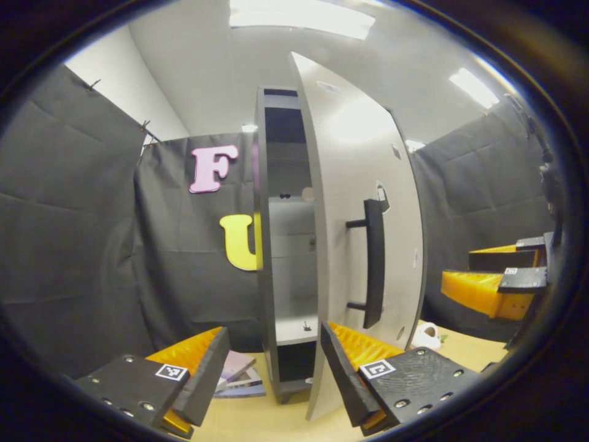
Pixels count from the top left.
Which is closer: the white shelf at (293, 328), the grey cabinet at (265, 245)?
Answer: the grey cabinet
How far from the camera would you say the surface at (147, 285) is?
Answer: approx. 28.1 inches
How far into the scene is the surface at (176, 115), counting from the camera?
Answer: approx. 77.1 inches
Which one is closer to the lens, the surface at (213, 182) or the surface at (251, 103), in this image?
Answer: the surface at (213, 182)
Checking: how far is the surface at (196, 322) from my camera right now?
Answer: approx. 29.4 inches
